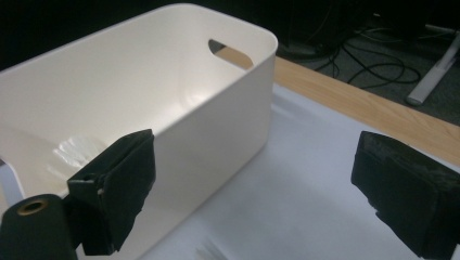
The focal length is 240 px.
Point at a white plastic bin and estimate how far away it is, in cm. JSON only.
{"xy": [136, 78], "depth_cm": 32.2}
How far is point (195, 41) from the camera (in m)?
0.328
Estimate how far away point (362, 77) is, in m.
1.353
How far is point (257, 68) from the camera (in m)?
0.197
